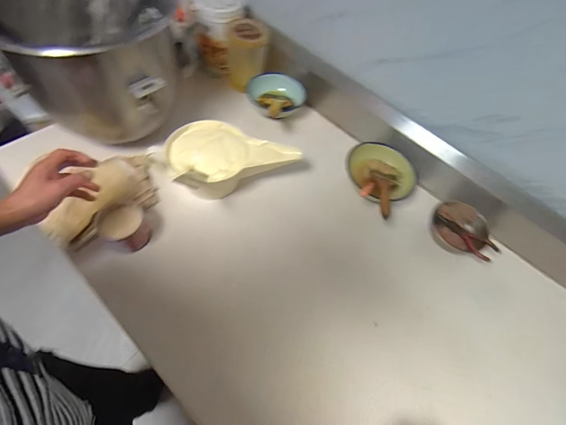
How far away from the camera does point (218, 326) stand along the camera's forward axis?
0.615 m

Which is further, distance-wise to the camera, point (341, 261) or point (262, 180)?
point (262, 180)

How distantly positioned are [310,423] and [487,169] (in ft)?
2.105

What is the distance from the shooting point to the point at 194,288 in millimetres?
646

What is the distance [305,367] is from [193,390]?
8.10 inches

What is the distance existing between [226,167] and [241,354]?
1.250ft

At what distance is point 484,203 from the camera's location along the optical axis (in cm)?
72.5

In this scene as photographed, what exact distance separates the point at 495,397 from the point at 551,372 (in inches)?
5.16

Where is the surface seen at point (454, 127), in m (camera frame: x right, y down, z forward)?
(0.399, -0.198, 0.711)

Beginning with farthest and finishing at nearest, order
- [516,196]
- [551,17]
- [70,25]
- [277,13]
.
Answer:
1. [277,13]
2. [70,25]
3. [516,196]
4. [551,17]

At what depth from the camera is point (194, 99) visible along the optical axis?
93.0 cm

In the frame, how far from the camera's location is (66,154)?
1.638ft

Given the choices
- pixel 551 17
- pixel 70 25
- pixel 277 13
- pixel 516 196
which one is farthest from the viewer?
pixel 277 13

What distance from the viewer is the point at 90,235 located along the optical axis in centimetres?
62.9

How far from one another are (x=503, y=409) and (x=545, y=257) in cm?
34.5

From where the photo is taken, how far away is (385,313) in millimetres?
638

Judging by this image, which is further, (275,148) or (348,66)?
(348,66)

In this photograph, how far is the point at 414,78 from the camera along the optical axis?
28.38 inches

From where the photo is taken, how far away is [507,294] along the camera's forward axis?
26.00 inches

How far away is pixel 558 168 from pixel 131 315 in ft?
2.985

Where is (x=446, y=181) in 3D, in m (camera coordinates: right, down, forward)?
(0.407, -0.077, 0.762)

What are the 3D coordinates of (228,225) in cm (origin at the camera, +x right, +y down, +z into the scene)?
(-12.6, 3.0, 70.5)

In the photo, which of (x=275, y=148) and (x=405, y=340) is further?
(x=275, y=148)
